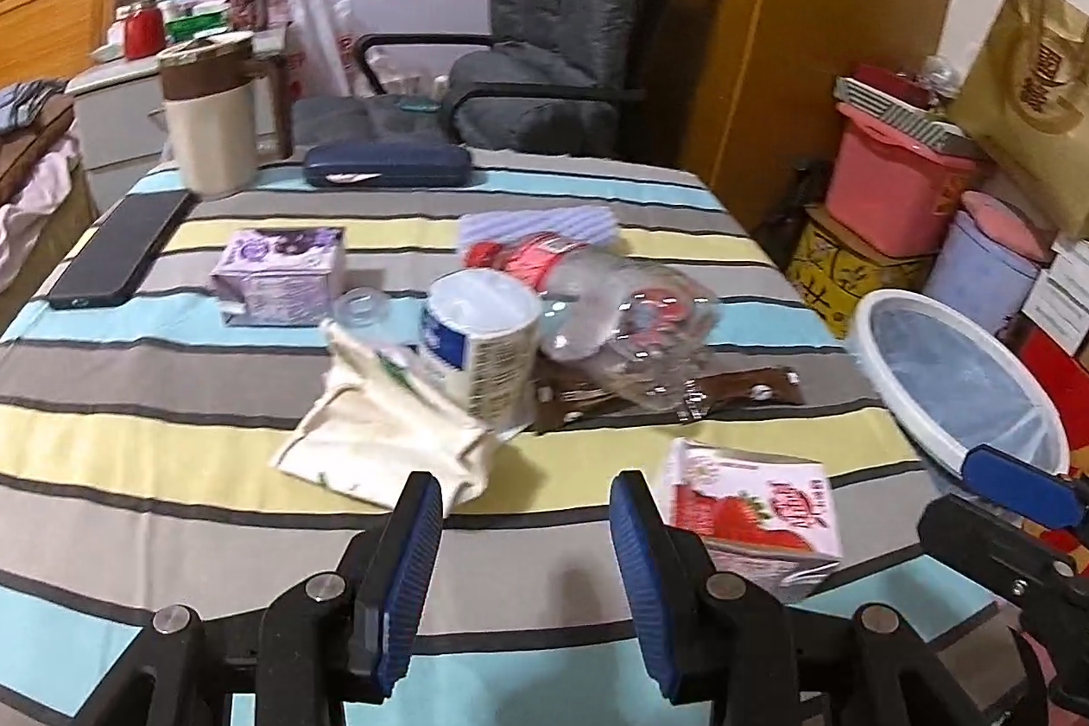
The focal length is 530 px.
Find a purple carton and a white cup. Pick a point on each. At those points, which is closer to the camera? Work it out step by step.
Purple carton: at (276, 268), depth ≈ 25.6 cm
White cup: at (481, 347), depth ≈ 19.9 cm
Depths: 19.9 < 25.6
Closer to the camera: white cup
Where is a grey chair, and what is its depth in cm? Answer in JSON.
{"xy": [554, 27], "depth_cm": 63.4}
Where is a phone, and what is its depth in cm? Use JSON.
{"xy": [123, 247], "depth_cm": 30.2}
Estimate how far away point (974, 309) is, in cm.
62.2
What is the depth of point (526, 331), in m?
0.21
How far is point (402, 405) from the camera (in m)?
0.20
